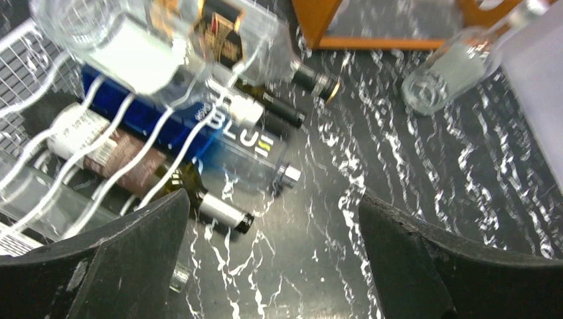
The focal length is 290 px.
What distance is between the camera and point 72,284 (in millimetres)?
65

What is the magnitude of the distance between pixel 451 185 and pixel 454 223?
0.074 m

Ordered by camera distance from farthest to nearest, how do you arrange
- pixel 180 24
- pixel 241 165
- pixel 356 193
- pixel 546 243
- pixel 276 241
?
pixel 546 243 > pixel 356 193 > pixel 276 241 > pixel 241 165 > pixel 180 24

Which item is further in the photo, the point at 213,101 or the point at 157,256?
the point at 213,101

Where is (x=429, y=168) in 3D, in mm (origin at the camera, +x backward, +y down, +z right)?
(-543, 11, 291)

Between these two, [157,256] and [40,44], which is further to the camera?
[40,44]

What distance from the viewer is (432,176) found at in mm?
538

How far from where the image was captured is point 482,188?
0.560 metres

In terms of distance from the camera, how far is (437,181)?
0.537 meters

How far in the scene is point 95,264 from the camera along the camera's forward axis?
0.242 ft

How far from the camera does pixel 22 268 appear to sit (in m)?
0.053

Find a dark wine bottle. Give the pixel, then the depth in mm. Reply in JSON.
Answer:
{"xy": [119, 156], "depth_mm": 328}

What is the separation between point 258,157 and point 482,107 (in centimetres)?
57.1

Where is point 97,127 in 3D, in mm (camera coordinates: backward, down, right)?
(-331, -41, -208)

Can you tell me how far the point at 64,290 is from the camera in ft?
0.207

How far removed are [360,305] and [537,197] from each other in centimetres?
47.4

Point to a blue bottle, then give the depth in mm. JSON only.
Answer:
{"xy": [226, 136], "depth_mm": 373}

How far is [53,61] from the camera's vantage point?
0.427 metres

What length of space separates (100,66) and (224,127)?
0.153 m
